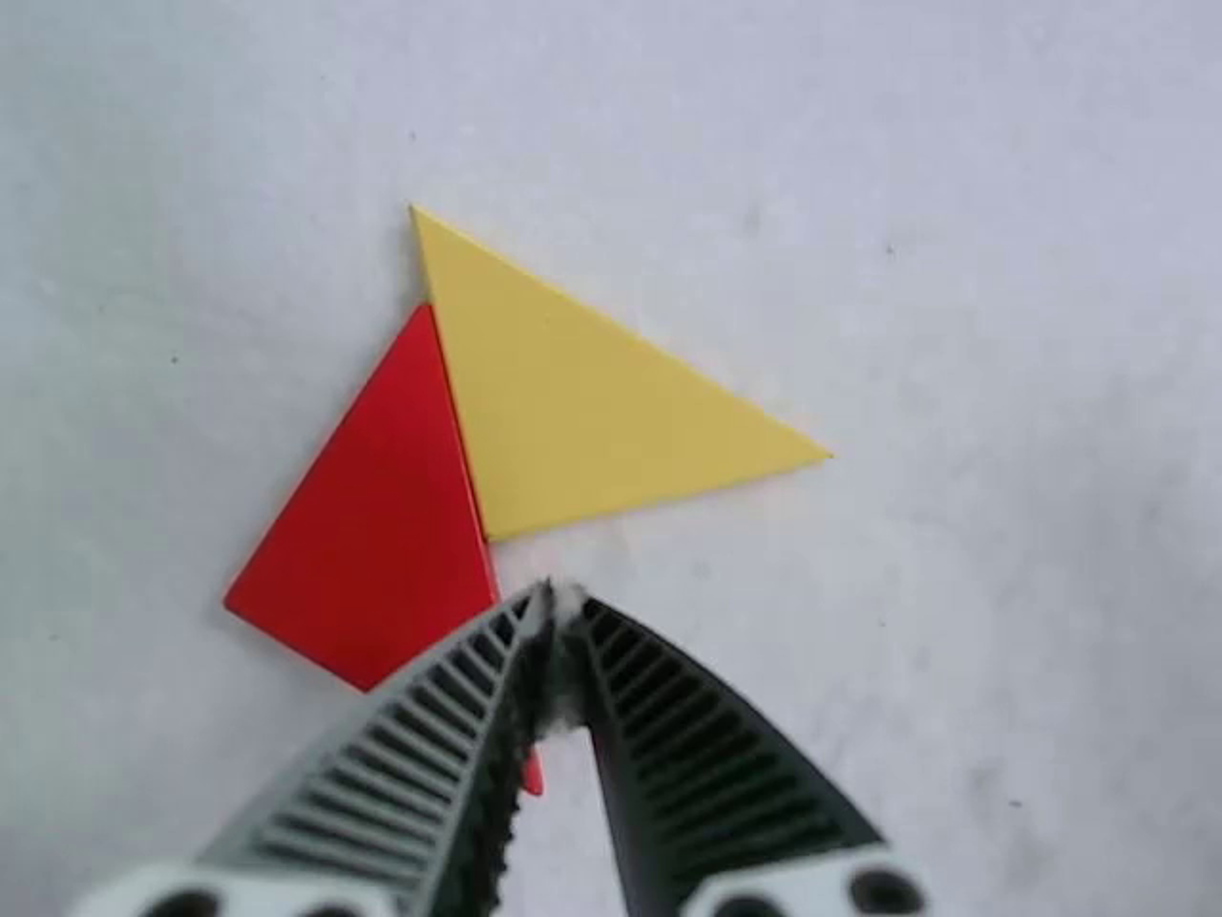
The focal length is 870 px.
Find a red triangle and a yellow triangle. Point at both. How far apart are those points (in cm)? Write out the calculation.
Red triangle: pixel (375, 533), depth ~ 15.9 cm
Yellow triangle: pixel (590, 402), depth ~ 15.7 cm
Gap in the image plane ~ 4.6 cm
Depth gap = 15.9 - 15.7 = 0.2 cm
Total distance = sqrt(gap in the image plane**2 + depth gap**2) = sqrt(4.6**2 + 0.2**2) = 4.6 cm
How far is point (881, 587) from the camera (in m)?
0.158
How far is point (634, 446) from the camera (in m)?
0.157
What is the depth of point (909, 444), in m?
0.159
